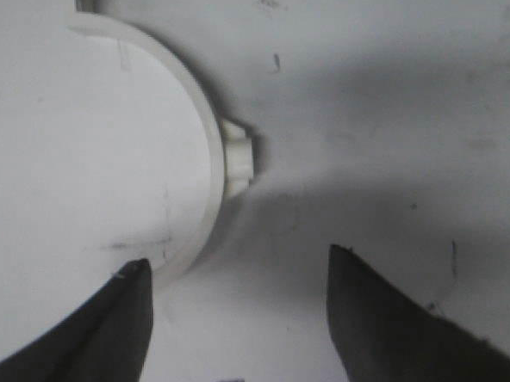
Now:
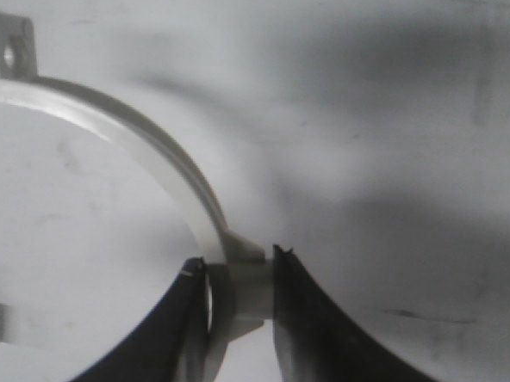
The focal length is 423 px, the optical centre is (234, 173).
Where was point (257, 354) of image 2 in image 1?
[22, 312]
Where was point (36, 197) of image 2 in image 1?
out of view
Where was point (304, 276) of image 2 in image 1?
on the gripper
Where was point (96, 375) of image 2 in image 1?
on the gripper
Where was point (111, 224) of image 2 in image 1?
out of view
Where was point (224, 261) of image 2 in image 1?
moved
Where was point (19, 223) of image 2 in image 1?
out of view
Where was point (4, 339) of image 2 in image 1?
out of view
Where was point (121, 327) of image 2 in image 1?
out of view
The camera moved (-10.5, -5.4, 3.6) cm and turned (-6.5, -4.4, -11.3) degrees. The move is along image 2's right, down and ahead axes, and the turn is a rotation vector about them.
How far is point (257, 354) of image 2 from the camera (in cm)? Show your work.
Same point in image 1: (22, 312)
Lens distortion: small
Without the rotation = (22, 312) rotated by (6.5, 4.4, 11.3) degrees = (49, 219)
Parallax in x = 49 - 257 = -208 px
Pixels from centre = 49 - 234 = -185 px
Depth = (focal length * move right - pixels from centre * move ahead) / parallax = (423 * (-10.5) - (-185) * 3.6) / (-208) = (-4441.5 - (-666)) / (-208) = -3775.5 / (-208) = 18.2 cm
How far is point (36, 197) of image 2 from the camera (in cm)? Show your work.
Same point in image 1: out of view, so can't triangulate
Depth by eye: about 18.3 cm
